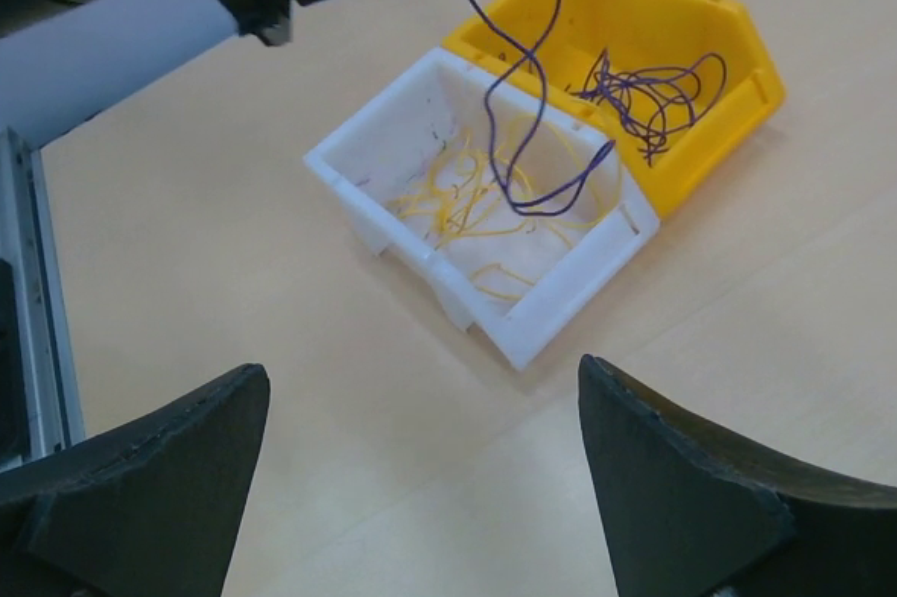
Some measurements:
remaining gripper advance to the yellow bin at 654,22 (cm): 30.5
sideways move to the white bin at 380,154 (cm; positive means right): -3.5
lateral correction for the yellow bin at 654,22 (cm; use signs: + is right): +14.5
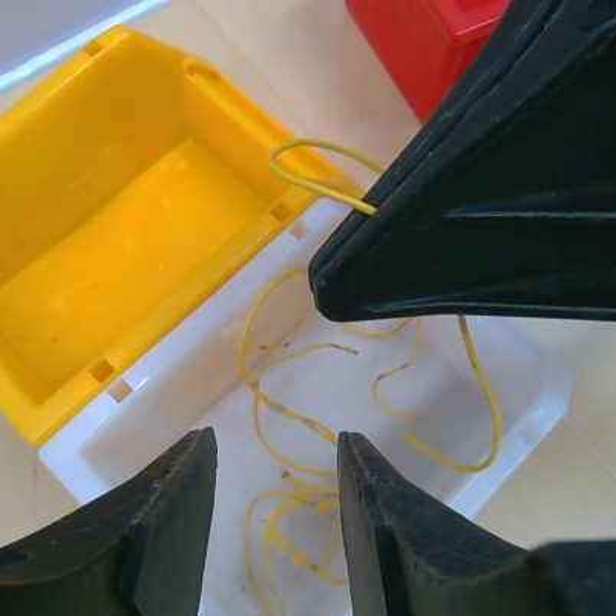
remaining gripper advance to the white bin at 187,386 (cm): 6.6
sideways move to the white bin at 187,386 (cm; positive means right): -3.8
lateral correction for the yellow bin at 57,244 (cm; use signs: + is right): -11.7
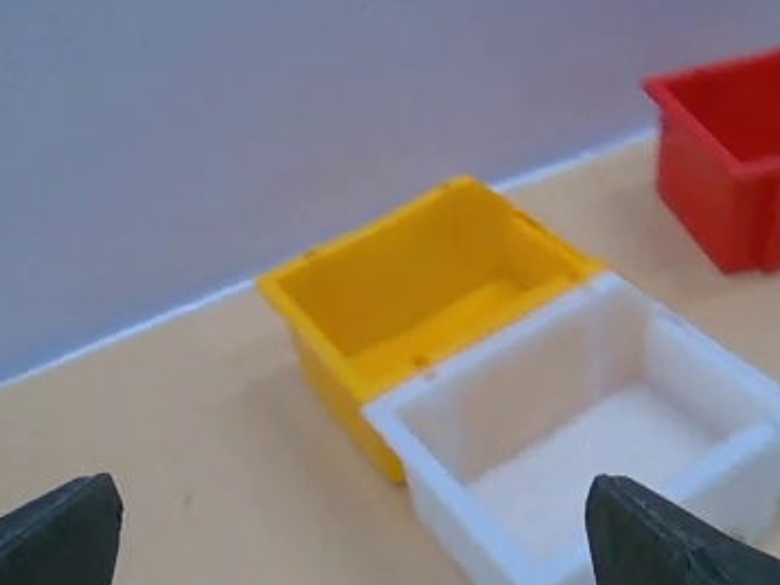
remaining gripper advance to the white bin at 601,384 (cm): 20.2
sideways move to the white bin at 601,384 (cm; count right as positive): +11.8
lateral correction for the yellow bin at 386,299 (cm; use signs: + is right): +0.8
